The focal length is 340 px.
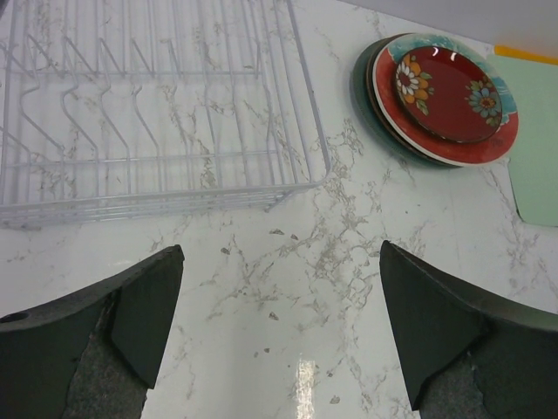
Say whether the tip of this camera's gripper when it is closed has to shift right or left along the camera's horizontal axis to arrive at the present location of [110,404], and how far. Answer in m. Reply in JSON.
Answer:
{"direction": "left", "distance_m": 0.044}

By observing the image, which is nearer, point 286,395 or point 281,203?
point 286,395

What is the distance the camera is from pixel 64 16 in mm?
413

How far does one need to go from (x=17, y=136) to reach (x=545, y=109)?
0.750 meters

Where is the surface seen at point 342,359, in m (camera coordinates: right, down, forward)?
(0.061, 0.157, 0.360)

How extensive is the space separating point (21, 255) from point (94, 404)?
31.4 cm

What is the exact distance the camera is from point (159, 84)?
1.359ft

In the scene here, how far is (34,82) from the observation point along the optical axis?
0.377m

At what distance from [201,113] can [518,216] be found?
1.500ft

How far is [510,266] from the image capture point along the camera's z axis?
0.451 m

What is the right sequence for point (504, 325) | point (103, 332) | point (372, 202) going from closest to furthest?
point (504, 325) → point (103, 332) → point (372, 202)

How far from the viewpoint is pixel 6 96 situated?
0.358 m

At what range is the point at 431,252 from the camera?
0.428 m

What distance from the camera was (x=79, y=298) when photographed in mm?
88

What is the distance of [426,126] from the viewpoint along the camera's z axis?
43.6 centimetres

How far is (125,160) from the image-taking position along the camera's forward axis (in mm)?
373

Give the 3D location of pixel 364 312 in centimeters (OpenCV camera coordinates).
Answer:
(9.0, 11.5, 38.2)

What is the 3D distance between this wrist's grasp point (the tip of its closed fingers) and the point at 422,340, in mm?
67

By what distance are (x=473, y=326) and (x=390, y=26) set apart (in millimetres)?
588

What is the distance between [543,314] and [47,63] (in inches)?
19.43

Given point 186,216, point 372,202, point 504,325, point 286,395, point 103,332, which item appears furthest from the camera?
point 372,202

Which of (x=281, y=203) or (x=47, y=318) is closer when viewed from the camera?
(x=47, y=318)

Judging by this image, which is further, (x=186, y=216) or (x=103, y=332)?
(x=186, y=216)

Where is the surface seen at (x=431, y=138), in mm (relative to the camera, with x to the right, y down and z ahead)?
(189, -93, 438)

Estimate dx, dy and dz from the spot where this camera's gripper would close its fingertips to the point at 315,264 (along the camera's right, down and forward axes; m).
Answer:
(0.037, 0.043, 0.237)

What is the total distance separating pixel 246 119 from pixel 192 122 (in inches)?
2.61

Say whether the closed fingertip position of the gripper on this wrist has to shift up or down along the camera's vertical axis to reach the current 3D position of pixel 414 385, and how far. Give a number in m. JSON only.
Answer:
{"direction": "down", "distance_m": 0.038}
